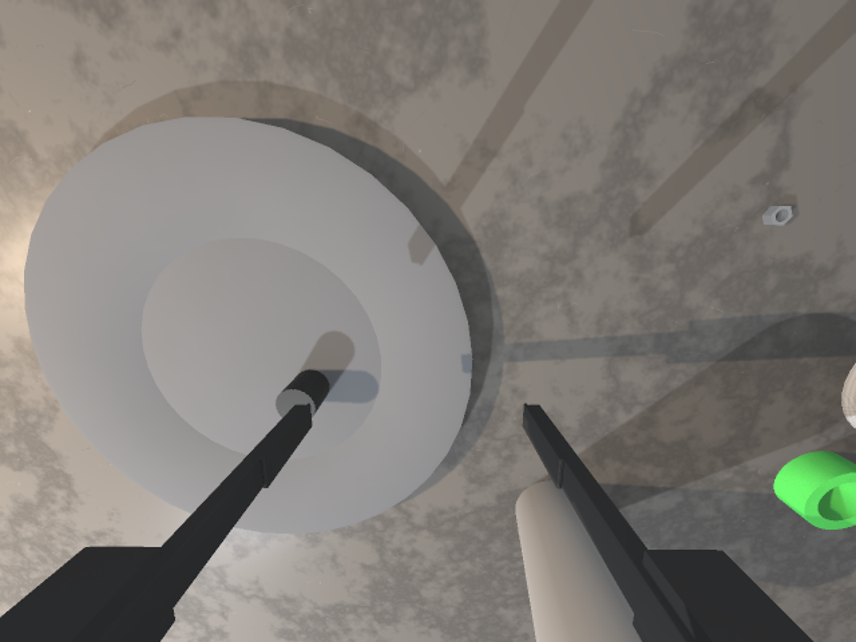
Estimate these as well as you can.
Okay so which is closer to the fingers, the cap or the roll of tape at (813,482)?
the cap

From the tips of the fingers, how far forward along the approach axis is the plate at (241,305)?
6.1 cm

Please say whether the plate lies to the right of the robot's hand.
no

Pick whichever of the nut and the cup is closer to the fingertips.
the cup

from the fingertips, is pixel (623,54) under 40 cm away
yes

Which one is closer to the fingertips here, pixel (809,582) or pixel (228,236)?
pixel (228,236)

